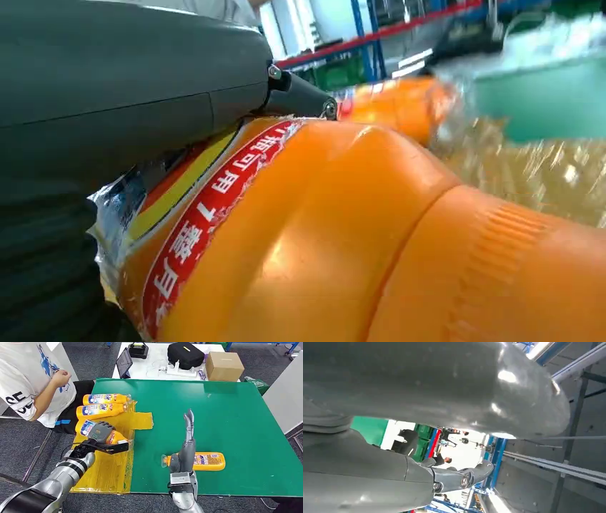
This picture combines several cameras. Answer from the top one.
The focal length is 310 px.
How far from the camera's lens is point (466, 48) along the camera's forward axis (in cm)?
75.0
